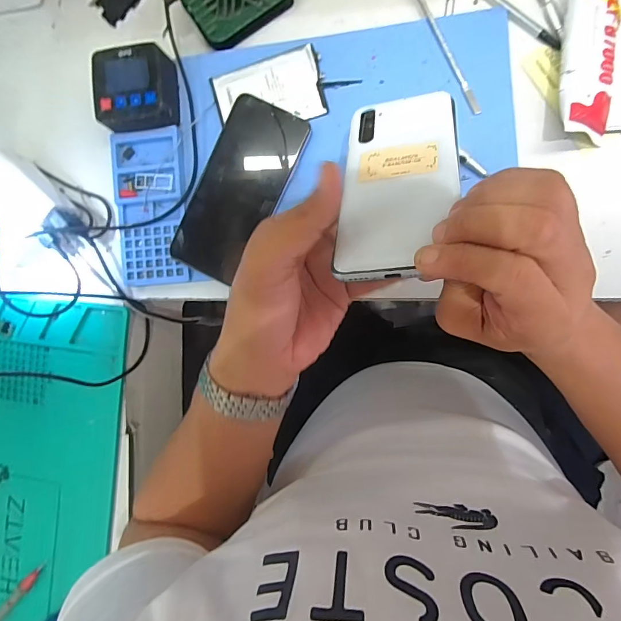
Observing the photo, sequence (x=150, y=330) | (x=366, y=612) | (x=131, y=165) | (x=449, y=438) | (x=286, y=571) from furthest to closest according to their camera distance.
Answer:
(x=150, y=330) → (x=131, y=165) → (x=449, y=438) → (x=286, y=571) → (x=366, y=612)

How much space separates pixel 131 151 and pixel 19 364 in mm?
250

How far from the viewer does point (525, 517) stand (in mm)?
259

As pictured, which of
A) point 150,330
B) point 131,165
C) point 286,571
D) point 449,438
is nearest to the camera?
point 286,571

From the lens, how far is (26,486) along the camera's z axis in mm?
442

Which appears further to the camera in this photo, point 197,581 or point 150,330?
point 150,330

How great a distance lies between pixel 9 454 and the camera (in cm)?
44.5

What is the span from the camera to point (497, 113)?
13.16 inches

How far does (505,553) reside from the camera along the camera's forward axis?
227mm

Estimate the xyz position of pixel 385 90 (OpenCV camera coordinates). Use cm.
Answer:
(7.0, -20.3, 35.4)

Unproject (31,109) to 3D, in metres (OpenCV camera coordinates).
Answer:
(-0.298, -0.216, 0.434)

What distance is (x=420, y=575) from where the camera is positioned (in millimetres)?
208

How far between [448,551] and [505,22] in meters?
0.421

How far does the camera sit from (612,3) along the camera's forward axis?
0.965ft

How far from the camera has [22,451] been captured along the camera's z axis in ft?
1.454

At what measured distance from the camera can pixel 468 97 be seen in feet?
1.110

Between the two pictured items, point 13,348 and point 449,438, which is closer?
point 449,438

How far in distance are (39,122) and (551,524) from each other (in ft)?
1.938

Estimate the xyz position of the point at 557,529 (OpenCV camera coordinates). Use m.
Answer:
(0.160, 0.141, 0.249)

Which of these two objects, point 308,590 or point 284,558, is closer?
point 308,590

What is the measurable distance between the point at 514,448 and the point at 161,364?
0.381m

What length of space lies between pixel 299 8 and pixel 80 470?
1.689 ft

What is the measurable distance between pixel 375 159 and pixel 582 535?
276 mm
